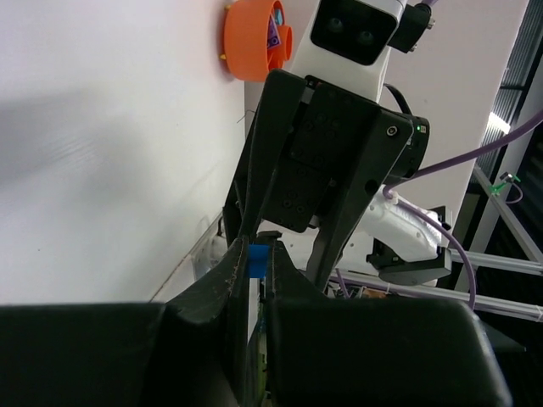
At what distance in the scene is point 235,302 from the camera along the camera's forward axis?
0.079 meters

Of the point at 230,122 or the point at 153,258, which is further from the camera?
the point at 230,122

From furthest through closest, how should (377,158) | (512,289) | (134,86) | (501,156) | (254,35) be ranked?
1. (501,156)
2. (512,289)
3. (254,35)
4. (134,86)
5. (377,158)

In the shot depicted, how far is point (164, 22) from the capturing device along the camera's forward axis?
17.21 inches

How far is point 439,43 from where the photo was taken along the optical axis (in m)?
0.694

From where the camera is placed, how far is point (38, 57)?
0.908ft

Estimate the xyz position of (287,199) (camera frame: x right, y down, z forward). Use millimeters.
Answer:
(8, -3, 225)

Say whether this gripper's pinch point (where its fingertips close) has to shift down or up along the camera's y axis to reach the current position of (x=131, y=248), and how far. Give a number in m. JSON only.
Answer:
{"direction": "down", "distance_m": 0.041}

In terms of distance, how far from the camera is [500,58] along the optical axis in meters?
0.670

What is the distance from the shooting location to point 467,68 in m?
0.694

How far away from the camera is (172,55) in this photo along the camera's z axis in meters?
0.469

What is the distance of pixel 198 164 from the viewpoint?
600 millimetres

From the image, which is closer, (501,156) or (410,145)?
(410,145)

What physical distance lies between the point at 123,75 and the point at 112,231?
18.3 centimetres

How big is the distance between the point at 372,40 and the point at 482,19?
0.659 metres

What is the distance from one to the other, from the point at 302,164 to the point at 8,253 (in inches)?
10.14

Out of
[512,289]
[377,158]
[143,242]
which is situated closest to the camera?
[377,158]

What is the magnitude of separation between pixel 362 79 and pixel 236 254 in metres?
0.140

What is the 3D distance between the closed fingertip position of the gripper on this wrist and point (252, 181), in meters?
0.049

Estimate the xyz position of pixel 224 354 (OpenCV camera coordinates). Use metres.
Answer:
(-0.009, 0.028, 0.062)

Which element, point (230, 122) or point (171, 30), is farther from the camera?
point (230, 122)

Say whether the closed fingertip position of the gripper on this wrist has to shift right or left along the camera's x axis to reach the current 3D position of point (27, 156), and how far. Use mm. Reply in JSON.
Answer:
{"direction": "left", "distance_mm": 203}

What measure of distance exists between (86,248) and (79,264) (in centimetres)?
1.8

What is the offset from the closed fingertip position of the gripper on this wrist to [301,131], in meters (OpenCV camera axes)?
(0.023, -0.063, 0.055)

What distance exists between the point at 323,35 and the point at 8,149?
10.13 inches

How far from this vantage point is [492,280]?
3799 mm

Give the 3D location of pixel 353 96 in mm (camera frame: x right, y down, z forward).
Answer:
(46, -63, 193)
